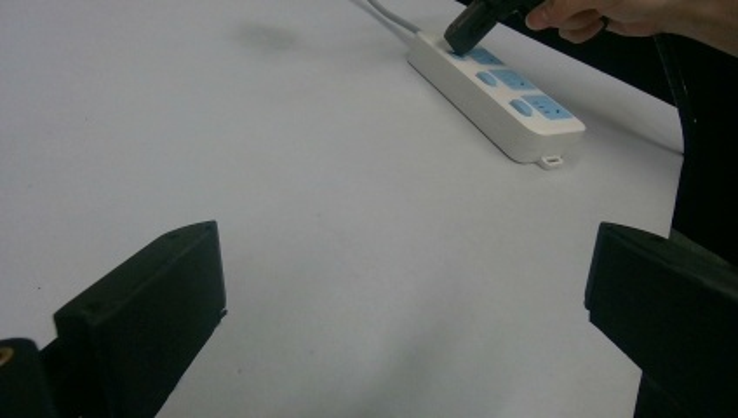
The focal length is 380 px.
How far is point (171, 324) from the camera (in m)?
0.07
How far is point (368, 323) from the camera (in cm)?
16.3
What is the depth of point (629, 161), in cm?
34.2
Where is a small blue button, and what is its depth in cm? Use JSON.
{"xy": [519, 105], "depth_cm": 29.3}
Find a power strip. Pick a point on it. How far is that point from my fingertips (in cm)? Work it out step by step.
Where the fingertips would meet: at (401, 234), depth ≈ 11.4 cm
Power strip: at (530, 126), depth ≈ 27.3 cm
Forward = object depth - fingertip depth = 27.3 - 11.4 = 15.9 cm
Right of the fingertips ≈ 10.7 cm
Down from the fingertips ≈ -6.8 cm
Distance = sqrt(forward^2 + right^2 + down^2) = sqrt(15.9^2 + 10.7^2 + (-6.8)^2) = 20.3 cm
